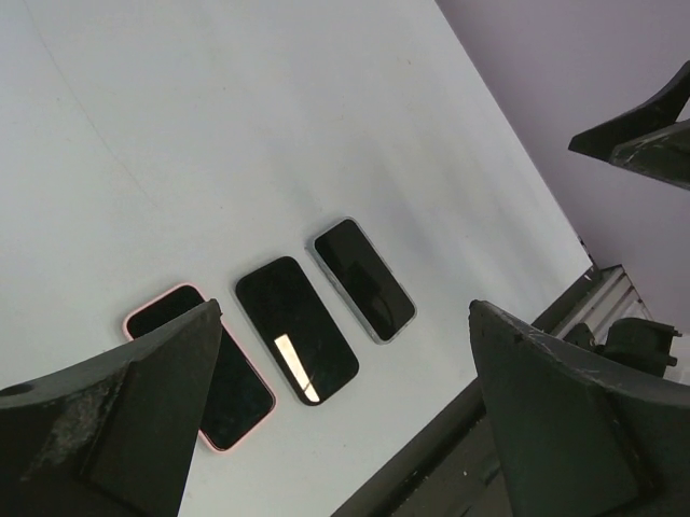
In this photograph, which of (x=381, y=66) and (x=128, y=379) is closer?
(x=128, y=379)

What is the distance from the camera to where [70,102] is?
41.2 centimetres

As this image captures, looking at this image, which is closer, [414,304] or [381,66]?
[414,304]

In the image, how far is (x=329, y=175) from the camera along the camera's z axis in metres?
0.541

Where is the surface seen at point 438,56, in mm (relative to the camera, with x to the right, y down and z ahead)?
(160, -368, 749)

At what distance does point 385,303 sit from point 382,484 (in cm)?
19.7

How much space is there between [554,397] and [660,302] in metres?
0.897

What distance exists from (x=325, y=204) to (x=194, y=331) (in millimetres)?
410

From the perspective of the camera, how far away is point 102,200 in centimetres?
39.7

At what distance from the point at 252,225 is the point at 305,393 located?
0.618ft

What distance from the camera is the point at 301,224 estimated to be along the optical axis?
1.627 ft

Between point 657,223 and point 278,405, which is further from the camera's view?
point 657,223

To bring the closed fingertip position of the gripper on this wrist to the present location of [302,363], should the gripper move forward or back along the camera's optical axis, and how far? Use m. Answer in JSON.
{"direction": "forward", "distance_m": 0.282}

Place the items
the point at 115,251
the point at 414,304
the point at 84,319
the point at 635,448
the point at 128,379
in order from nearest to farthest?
the point at 635,448 → the point at 128,379 → the point at 84,319 → the point at 115,251 → the point at 414,304

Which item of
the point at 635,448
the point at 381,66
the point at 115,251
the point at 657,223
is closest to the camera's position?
the point at 635,448

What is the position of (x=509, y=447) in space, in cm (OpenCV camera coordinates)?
(4.3, 5.0, 11.3)

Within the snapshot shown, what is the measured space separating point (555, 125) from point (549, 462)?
2.781ft

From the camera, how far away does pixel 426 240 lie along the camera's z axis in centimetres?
58.6

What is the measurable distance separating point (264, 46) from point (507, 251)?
1.528 feet

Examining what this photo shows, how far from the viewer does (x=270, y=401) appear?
16.10 inches

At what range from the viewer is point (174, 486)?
10.9 cm

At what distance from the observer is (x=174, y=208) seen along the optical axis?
42.8 centimetres

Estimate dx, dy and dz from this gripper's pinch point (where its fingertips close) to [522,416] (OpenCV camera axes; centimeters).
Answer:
(4.5, 2.1, -4.6)

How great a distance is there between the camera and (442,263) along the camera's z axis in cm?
58.7

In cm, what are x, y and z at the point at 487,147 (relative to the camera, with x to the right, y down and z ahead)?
(24.3, -20.0, 73.2)

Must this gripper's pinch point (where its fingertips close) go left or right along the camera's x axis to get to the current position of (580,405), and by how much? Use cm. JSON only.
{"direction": "right", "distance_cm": 4.5}

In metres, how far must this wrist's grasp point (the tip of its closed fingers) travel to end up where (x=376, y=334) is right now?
0.345
